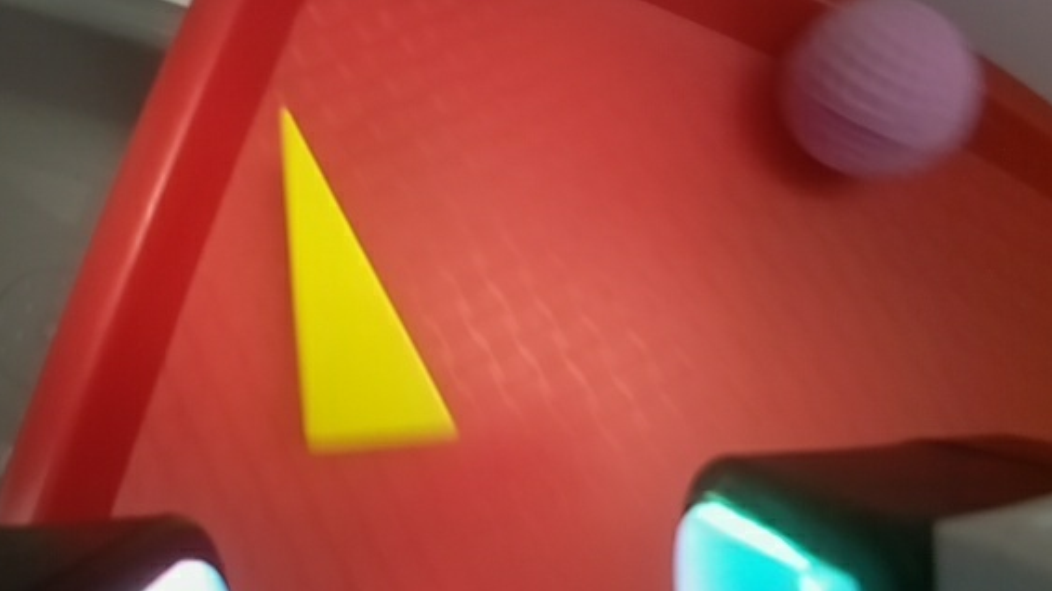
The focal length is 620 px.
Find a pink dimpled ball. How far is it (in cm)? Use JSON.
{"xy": [881, 86], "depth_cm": 12.2}
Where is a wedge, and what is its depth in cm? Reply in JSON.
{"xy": [346, 328], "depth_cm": 10.5}
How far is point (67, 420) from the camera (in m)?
0.113
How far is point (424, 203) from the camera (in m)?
0.140
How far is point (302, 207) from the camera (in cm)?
10.8
